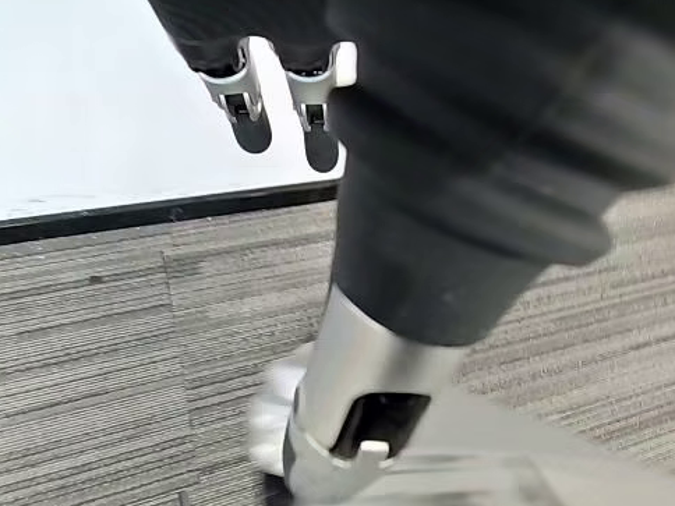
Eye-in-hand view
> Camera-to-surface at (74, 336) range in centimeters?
~53.3 cm
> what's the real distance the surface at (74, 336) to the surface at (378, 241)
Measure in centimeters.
~57.6 cm
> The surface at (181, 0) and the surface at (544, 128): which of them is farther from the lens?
the surface at (181, 0)
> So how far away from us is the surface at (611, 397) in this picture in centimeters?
~64.6 cm
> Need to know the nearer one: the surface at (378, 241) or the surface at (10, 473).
the surface at (378, 241)
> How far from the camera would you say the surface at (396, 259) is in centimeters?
~6.6 cm
